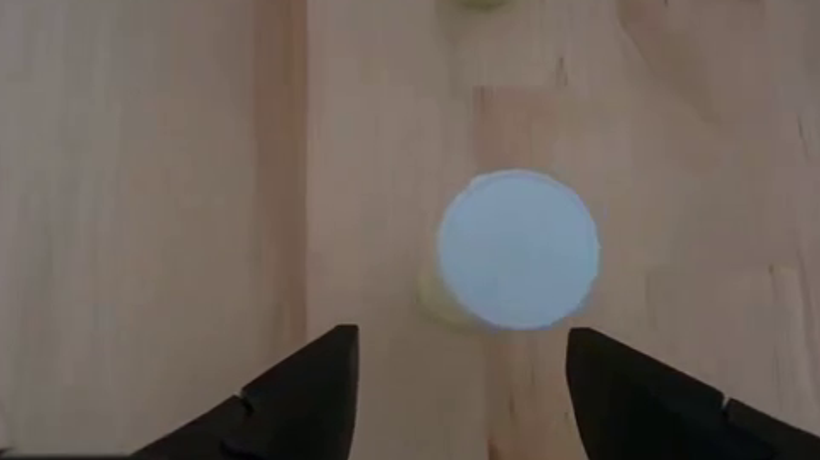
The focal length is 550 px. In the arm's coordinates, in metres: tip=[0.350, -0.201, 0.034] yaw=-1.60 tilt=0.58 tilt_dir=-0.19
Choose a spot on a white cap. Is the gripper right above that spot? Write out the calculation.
White cap: pixel (520, 249)
Where the gripper would land: (446, 366)
Error right in the picture ≈ 0.003 m
Error up in the picture ≈ 0.015 m
Picture right, in the arm's axes = (cos(yaw), sin(yaw)) = (cos(-1.60), sin(-1.60)) = (-0.029, -1.000)
Picture up, in the arm's axes = (-sin(yaw), cos(yaw)) = (1.000, -0.029)
Move = error right × picture right + error up × picture up = 0.003 × (-0.029, -1.000) + 0.015 × (1.000, -0.029) = (0.015, -0.003) m
Goal = tip + move = (0.350, -0.201) + (0.015, -0.003) = (0.365, -0.204) m
Distance to move = √(0.015² + (-0.003)²) = 0.015 m
Lined up (within 0.02 m)? 0.015 < 0.02, so yes
